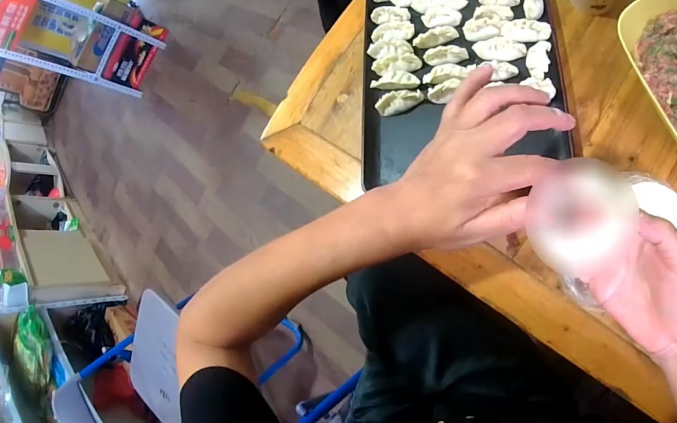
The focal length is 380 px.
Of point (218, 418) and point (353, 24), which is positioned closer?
point (218, 418)

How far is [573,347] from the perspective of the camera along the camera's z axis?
0.315 metres

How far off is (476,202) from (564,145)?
6.97 inches

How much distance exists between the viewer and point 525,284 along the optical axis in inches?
13.65

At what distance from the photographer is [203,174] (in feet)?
5.043

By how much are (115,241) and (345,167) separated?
1.874m

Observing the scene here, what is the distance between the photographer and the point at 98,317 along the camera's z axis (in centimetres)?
152.5

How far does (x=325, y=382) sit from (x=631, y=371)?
104.6 cm

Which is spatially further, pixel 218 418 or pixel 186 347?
pixel 186 347

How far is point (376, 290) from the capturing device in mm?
432

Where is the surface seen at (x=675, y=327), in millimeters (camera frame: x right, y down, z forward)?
(233, 77, 182)

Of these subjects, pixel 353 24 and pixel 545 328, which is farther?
pixel 353 24

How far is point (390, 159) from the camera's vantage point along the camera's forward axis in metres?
0.429

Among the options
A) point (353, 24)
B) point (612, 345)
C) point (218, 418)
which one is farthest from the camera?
point (353, 24)

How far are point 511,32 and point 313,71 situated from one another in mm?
263

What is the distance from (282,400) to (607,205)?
134.2 centimetres

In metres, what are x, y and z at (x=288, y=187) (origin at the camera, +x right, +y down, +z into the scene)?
(-0.170, -0.083, 1.275)

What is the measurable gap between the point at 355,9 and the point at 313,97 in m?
0.139

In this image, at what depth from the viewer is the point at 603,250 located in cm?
23.0

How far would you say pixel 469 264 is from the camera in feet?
1.235

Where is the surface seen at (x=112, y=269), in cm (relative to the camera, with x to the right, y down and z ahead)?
(-126.2, 24.9, 181.3)

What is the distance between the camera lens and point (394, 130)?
1.420 ft

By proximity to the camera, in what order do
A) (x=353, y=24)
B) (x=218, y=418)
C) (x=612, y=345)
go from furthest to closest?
(x=353, y=24) → (x=612, y=345) → (x=218, y=418)
